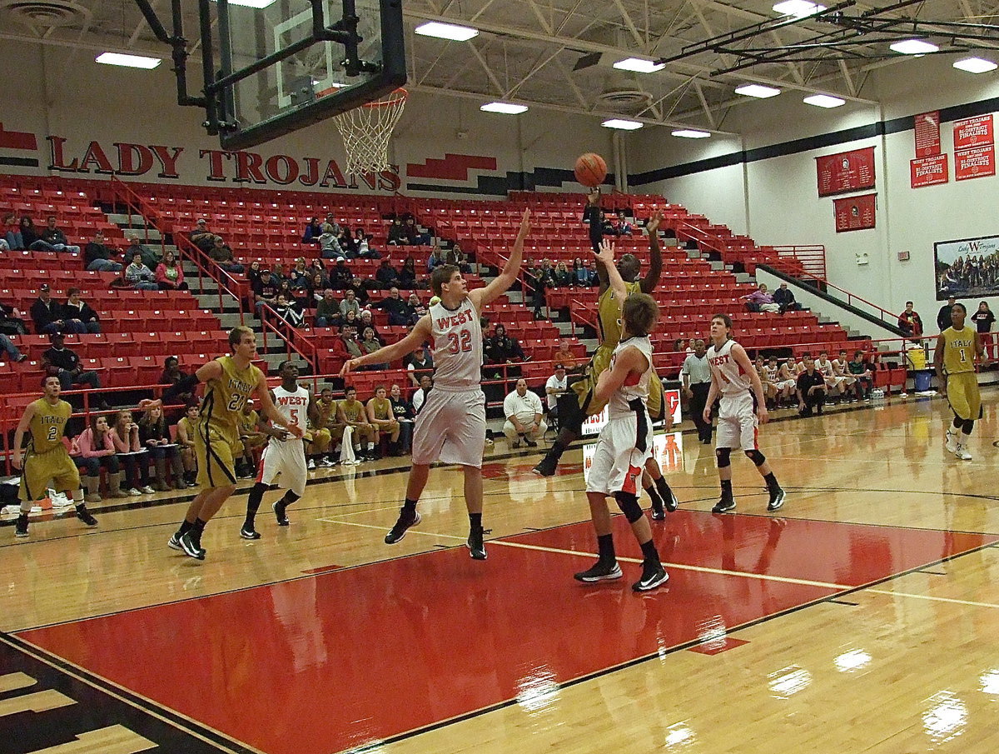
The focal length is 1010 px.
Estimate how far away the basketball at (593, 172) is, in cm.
767.6
